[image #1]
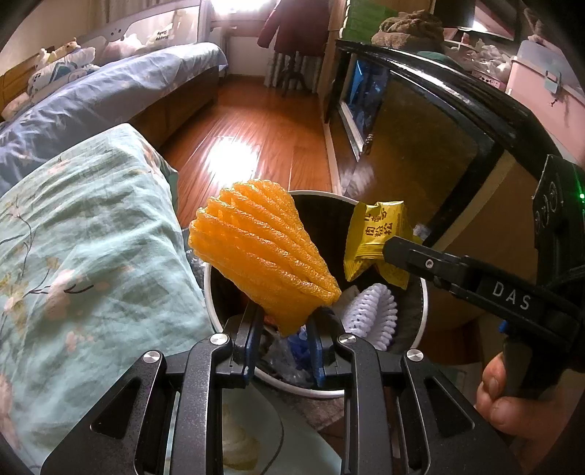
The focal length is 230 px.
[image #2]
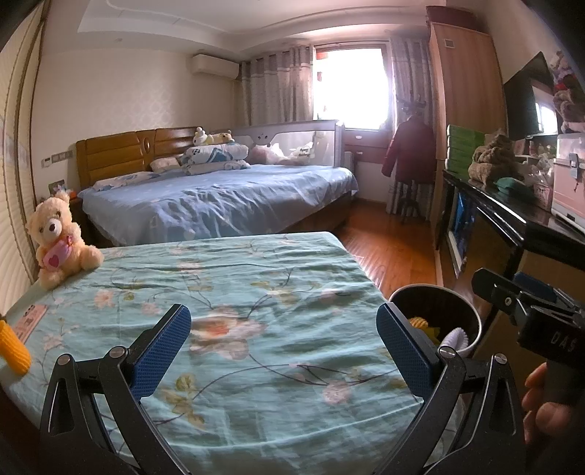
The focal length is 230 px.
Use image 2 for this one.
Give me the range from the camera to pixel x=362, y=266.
1361 mm
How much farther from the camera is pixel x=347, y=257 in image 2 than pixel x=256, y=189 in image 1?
345 mm
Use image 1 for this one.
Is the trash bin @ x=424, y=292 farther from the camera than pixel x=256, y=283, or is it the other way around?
the trash bin @ x=424, y=292
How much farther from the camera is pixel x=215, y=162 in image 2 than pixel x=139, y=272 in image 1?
1747 mm
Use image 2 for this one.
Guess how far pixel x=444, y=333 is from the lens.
371 mm
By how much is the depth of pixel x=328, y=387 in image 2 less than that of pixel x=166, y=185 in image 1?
57 mm
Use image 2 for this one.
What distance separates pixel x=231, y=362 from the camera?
229 mm
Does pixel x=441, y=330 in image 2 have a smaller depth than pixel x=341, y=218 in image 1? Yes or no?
no
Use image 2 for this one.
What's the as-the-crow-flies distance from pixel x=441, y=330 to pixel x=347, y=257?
285 mm
